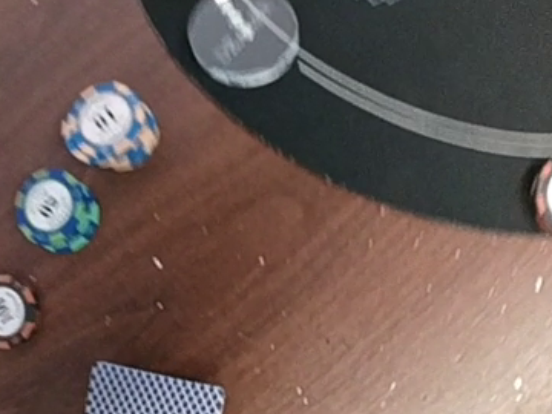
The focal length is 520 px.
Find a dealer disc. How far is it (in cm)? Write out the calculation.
Location: (244, 29)
Opposite edges: (187, 35), (298, 35)
Span in pixels = 298 - 187 = 111 px
Real span: about 6.1 cm
Distance from the camera = focal length * real span / span in pixels = 520 * 6.1 / 111 = 28.6 cm
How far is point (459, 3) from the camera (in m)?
0.26
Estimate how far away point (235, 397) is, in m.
0.24
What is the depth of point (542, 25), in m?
0.25
